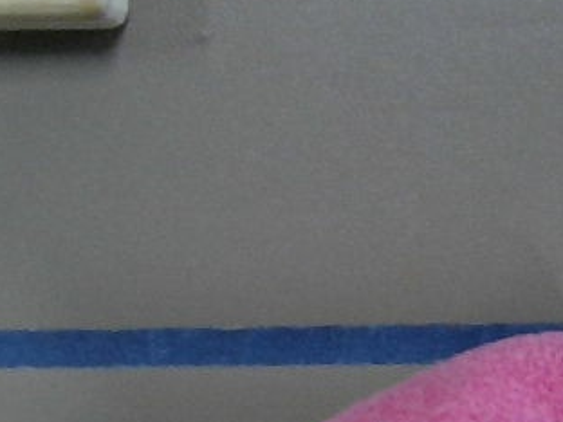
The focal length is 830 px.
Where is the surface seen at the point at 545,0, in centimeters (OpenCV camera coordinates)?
(6.1, -4.8, 19.2)

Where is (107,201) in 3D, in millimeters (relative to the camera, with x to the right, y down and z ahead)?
(-43, -2, 207)

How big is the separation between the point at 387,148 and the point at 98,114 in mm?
71

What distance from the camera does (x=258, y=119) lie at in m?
0.201

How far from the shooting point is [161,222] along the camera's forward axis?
0.675ft

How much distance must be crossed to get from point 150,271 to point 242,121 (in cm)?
4.4

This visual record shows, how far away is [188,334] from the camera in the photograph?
0.207 meters

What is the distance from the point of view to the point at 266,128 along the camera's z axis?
20.1cm

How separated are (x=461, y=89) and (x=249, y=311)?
7.3 cm

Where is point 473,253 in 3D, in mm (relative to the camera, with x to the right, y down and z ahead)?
(46, 10, 198)

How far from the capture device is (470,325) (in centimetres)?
19.9

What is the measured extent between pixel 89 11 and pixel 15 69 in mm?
29

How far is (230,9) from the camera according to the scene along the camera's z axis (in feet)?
0.656

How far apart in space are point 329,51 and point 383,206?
0.039 m

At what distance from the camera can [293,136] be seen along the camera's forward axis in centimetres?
20.1

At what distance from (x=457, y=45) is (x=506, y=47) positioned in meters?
0.011

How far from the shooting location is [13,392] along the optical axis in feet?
0.699

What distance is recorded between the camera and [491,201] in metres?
0.196
